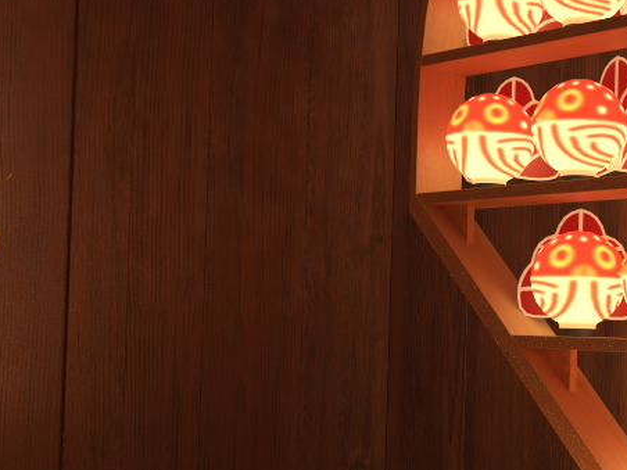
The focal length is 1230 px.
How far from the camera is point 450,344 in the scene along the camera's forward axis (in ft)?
9.09

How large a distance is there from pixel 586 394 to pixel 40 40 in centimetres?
129

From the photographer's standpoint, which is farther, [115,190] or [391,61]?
[391,61]

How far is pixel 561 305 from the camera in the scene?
170 centimetres

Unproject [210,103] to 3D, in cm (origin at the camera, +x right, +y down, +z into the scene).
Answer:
(-21, -28, 267)

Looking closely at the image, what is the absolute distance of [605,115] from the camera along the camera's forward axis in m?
1.70

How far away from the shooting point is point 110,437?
2.49m

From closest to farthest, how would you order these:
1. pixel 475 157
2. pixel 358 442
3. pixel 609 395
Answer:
pixel 475 157, pixel 609 395, pixel 358 442

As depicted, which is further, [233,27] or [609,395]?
[233,27]

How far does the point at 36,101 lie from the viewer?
2.44 meters

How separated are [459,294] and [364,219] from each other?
0.31m

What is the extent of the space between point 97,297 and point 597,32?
121 cm

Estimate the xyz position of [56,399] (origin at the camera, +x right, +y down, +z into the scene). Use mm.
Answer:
(-486, 318, 2436)

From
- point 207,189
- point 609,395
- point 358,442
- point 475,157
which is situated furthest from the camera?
point 358,442

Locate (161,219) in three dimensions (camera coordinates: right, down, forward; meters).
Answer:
(-0.30, -0.03, 2.59)

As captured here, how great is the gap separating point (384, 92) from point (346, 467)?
35.2 inches

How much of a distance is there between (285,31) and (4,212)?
77cm

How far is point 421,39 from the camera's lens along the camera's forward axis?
197 centimetres

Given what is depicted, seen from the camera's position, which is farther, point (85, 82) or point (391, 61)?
point (391, 61)

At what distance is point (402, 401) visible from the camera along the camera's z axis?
289 centimetres

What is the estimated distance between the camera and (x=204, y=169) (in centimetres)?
265

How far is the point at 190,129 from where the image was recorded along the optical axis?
2.64 metres

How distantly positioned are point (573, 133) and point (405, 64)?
51.3 inches
